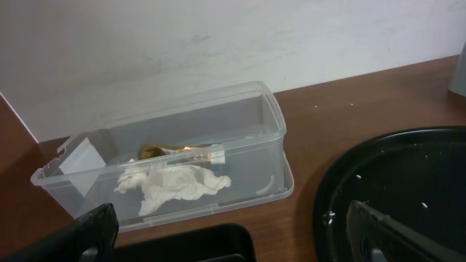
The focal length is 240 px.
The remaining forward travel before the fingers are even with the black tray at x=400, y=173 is 183mm.
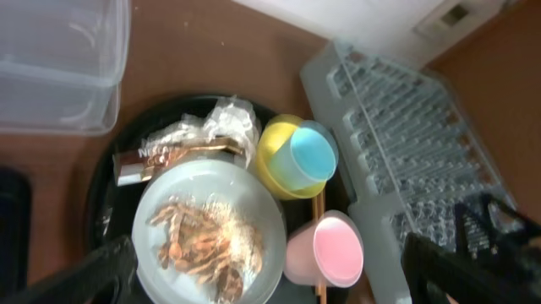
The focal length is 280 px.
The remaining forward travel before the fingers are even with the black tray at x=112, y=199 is 165mm.
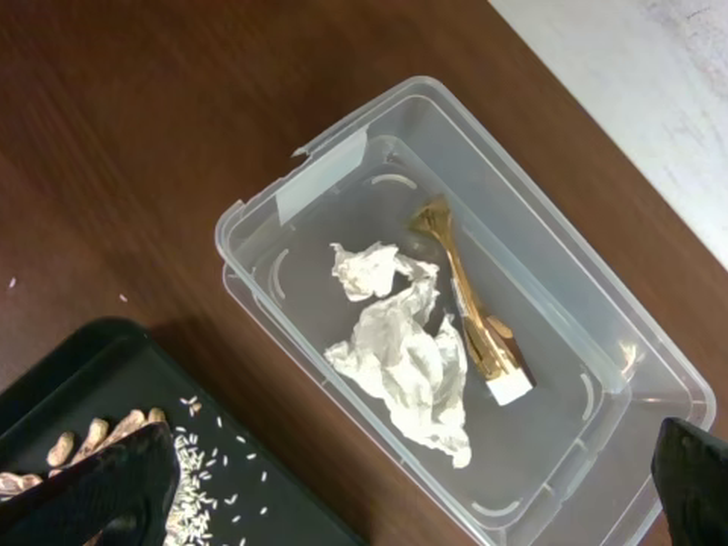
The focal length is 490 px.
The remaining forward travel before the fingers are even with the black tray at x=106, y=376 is 198mm.
